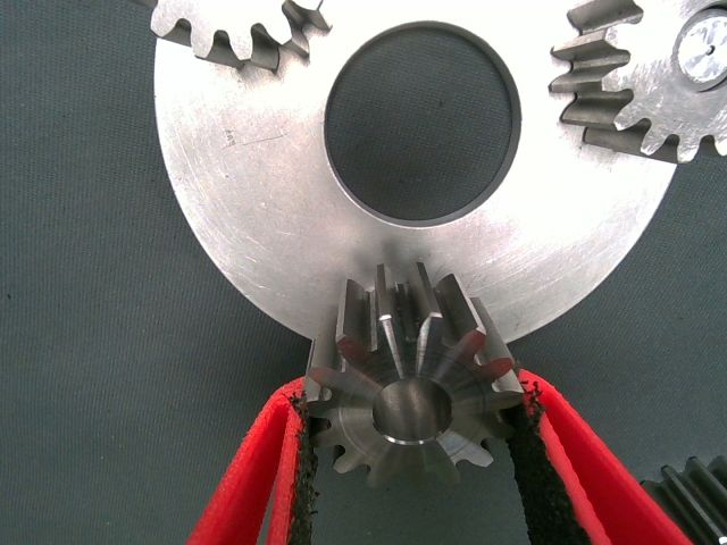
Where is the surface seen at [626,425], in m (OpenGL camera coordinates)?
(0.093, -0.058, -0.157)

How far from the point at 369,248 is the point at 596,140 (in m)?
0.063

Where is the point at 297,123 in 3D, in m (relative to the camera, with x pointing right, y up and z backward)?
(-0.019, 0.036, -0.111)

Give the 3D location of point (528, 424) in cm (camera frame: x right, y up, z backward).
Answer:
(2.8, -2.8, -7.7)

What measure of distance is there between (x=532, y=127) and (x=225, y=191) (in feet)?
0.268

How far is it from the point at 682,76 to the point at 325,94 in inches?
2.98

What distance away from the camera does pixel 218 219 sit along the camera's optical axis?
0.119 meters

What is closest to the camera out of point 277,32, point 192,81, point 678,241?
point 277,32

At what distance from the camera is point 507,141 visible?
118mm

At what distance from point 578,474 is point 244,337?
103 mm

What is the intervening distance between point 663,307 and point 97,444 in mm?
201

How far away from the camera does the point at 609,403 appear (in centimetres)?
15.3

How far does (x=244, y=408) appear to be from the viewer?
151mm

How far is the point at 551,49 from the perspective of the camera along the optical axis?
0.103m

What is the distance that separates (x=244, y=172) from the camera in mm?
114

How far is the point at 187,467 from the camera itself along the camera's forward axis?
0.161m

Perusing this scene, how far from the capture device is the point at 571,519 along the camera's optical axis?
6.3 centimetres

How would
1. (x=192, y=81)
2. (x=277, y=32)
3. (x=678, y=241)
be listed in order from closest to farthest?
(x=277, y=32), (x=192, y=81), (x=678, y=241)

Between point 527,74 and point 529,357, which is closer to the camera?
point 527,74

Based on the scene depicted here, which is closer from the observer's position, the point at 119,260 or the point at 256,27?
the point at 256,27

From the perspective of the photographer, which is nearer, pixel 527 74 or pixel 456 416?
pixel 456 416

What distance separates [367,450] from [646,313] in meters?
0.108

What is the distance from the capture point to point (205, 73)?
0.105 m
